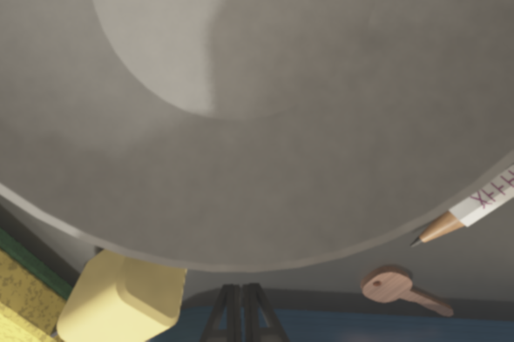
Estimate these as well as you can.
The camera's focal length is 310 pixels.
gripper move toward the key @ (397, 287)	7.1 cm right, 2.2 cm down, 1.4 cm forward.
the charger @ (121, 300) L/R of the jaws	Left.
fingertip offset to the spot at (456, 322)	10.8 cm right, 5.0 cm down, 1.4 cm forward.
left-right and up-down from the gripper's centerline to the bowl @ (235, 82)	0.2 cm left, 7.4 cm up.
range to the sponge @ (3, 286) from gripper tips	9.1 cm.
